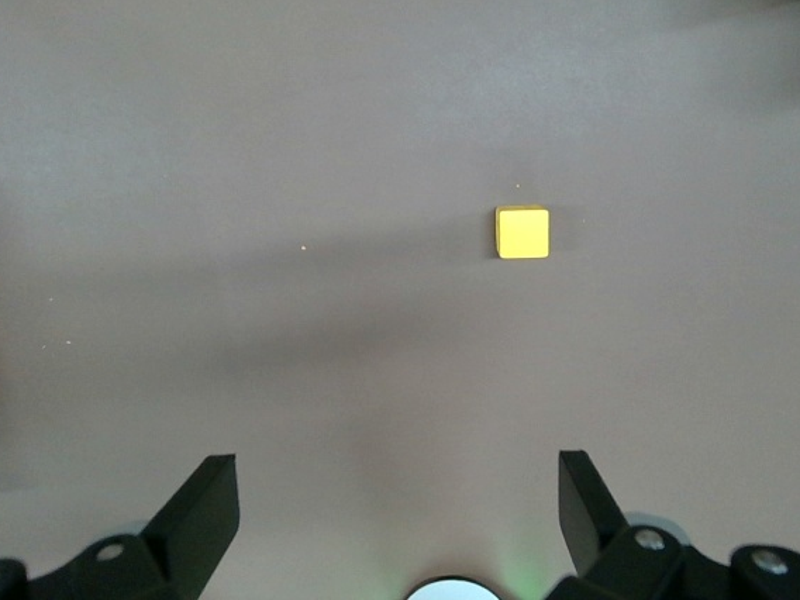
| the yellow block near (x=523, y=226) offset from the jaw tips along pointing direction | 0.392 metres |
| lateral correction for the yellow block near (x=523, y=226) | Right |
